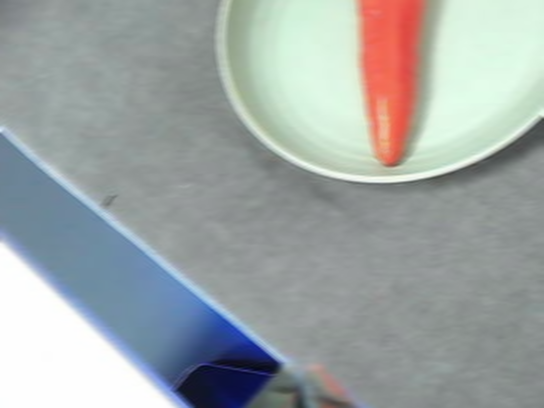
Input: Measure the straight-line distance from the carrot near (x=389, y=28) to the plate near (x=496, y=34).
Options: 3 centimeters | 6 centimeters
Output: 6 centimeters
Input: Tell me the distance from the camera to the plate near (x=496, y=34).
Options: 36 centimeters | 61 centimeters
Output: 36 centimeters
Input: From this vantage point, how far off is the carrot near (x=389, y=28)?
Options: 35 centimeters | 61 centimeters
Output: 35 centimeters
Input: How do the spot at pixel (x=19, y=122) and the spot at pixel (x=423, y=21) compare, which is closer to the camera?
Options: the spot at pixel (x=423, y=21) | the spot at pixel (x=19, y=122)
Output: the spot at pixel (x=423, y=21)
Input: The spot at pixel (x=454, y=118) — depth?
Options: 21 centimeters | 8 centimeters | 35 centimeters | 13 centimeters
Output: 35 centimeters
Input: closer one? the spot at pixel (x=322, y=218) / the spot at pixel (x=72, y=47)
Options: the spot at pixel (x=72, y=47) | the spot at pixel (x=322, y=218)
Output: the spot at pixel (x=322, y=218)
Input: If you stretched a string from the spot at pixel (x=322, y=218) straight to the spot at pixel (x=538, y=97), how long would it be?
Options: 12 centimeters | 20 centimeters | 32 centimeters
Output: 12 centimeters
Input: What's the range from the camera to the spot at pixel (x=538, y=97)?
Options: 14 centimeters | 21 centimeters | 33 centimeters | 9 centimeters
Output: 33 centimeters
